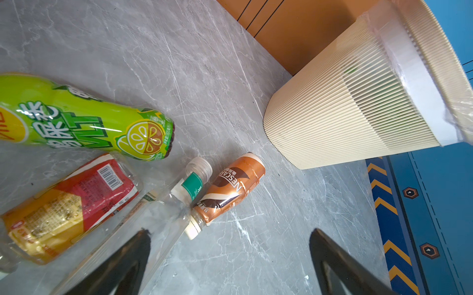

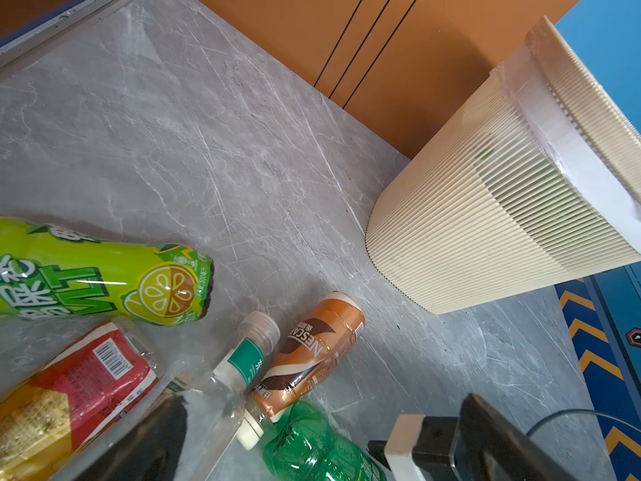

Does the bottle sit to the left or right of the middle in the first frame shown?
left
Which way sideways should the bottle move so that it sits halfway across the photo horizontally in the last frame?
right
